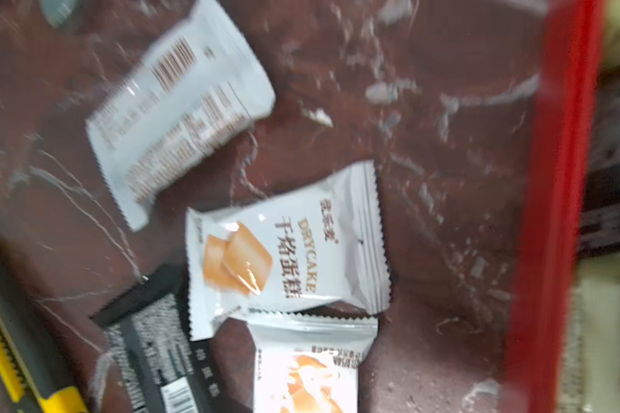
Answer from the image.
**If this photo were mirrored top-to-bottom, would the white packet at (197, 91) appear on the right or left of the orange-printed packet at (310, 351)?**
left

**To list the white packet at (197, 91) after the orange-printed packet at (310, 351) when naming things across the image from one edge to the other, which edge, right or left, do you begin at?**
right

